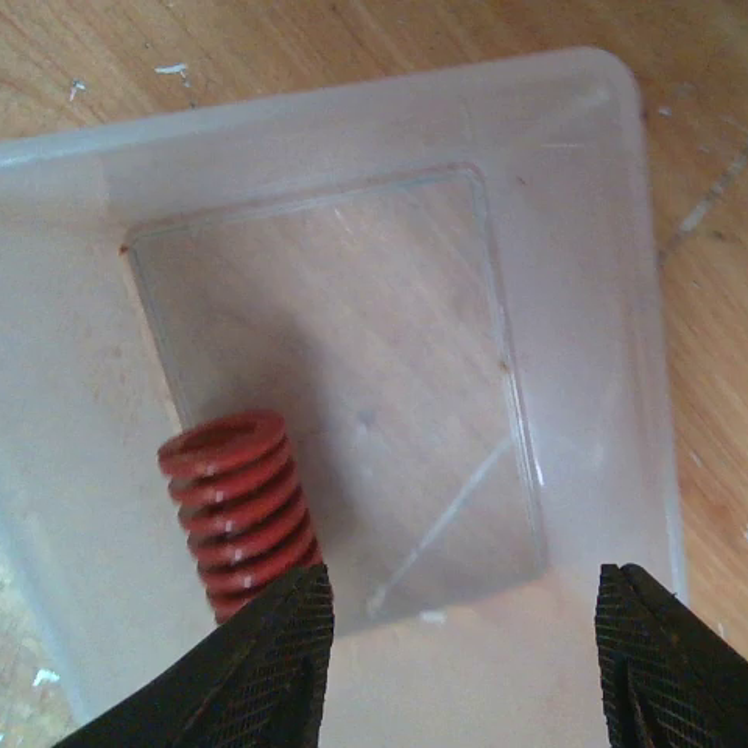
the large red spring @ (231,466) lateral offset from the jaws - left 5 cm
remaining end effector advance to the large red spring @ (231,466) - 4 cm
